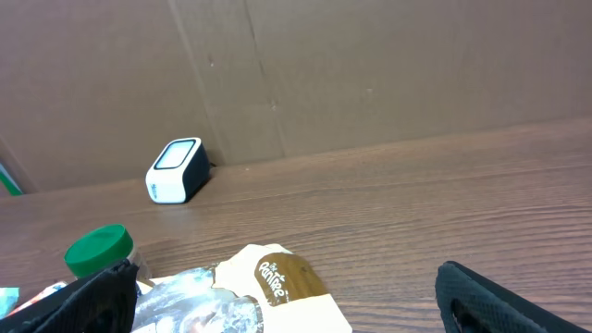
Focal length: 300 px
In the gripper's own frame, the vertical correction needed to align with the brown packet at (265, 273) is 6.2 inches down.
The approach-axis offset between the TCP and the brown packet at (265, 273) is 6.4 inches.
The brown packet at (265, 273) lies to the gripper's left.
